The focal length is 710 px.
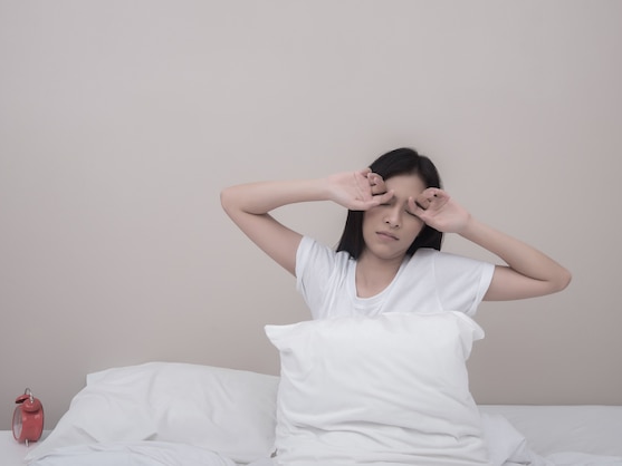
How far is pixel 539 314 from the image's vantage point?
250cm

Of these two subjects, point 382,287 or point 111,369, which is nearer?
point 382,287

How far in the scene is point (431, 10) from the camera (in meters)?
2.37

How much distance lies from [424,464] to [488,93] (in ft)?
4.75

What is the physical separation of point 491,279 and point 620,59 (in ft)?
3.95

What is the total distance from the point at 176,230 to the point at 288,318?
48cm

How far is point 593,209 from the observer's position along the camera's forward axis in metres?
2.45

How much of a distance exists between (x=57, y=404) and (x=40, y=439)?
392 millimetres

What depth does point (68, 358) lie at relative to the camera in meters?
2.38

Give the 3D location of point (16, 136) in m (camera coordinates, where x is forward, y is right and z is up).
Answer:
(2.31, -0.96, 0.31)

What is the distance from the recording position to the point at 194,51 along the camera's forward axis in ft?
7.63

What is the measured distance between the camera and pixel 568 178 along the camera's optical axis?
244 cm

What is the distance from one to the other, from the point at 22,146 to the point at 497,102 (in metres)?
1.58

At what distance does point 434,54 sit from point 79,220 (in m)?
1.30

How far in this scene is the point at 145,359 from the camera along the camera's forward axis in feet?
7.83

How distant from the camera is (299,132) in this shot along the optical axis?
237cm

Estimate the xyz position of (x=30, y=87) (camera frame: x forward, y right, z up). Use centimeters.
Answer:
(230, -91, 47)

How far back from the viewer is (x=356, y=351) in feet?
4.76

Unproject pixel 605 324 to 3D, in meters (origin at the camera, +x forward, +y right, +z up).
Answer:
(2.51, 1.05, -0.33)

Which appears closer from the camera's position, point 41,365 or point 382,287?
point 382,287

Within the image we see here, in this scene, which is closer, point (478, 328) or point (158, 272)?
point (478, 328)
